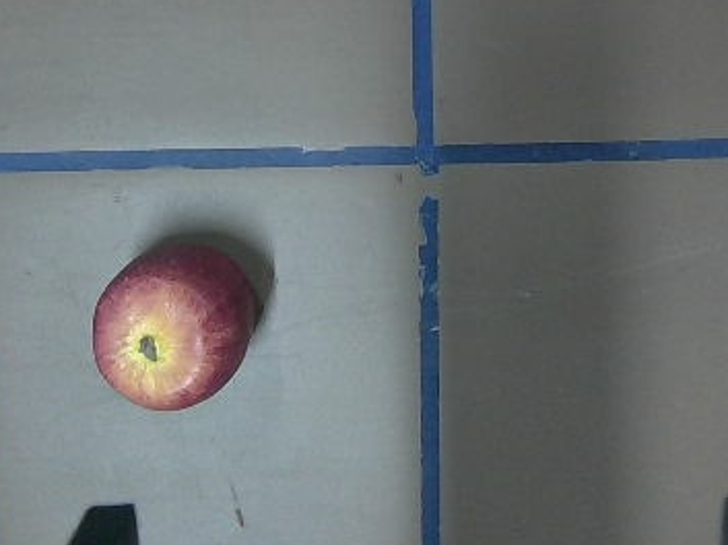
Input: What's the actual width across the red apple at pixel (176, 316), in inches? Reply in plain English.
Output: The true width of the red apple at pixel (176, 316) is 3.1 inches.
